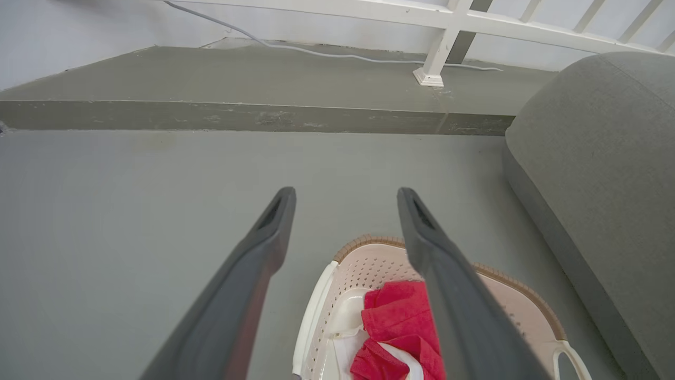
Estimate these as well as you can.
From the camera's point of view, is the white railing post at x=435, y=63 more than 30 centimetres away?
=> yes
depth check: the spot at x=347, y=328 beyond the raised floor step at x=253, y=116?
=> no
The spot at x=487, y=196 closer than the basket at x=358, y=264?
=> no
